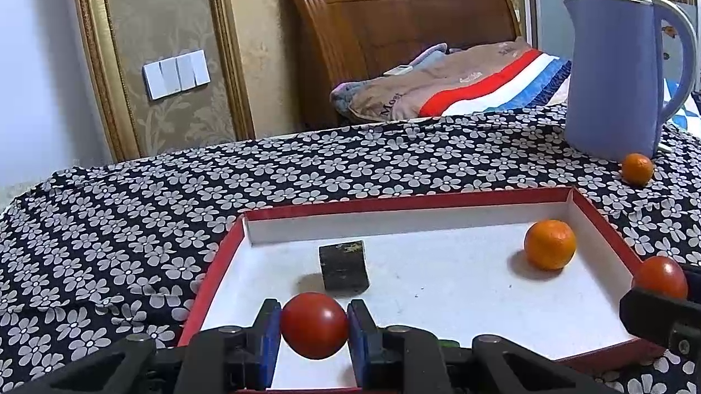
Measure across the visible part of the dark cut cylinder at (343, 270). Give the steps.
Real size ≈ 3.3 cm
Endpoints: (322, 273), (366, 267)
Apparent size = √((366 - 322)² + (273 - 267)²) = 44 px
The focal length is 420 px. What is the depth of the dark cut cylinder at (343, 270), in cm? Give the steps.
Depth = focal length · real size / apparent size = 420 · 3.3 / 44 = 31.5 cm
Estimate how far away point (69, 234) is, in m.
0.469
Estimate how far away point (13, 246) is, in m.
0.460
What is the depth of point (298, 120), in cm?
135.7
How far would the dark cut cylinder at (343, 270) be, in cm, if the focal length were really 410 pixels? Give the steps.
Depth = focal length · real size / apparent size = 410 · 3.3 / 44 = 30.8 cm
